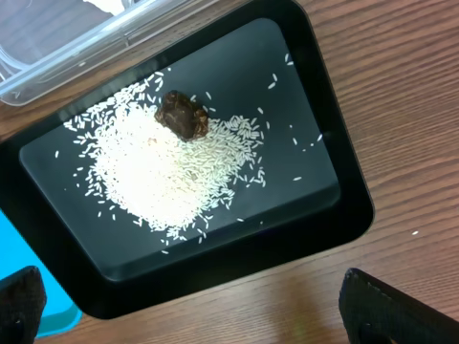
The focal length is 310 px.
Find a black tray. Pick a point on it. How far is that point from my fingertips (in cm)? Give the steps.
Where the fingertips would meet: at (189, 284), depth ≈ 9.5 cm
Black tray: at (309, 214), depth ≈ 27.5 cm
Forward = object depth − fingertip depth = 27.5 − 9.5 = 18.0 cm
Right of the fingertips ≈ 10.6 cm
Down from the fingertips ≈ 0.4 cm
Straight-line distance = √(forward² + right² + down²) = √(18.0² + 10.6² + 0.4²) = 20.9 cm
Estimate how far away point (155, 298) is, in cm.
29.0
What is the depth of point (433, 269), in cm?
28.6
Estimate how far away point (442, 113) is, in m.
0.235
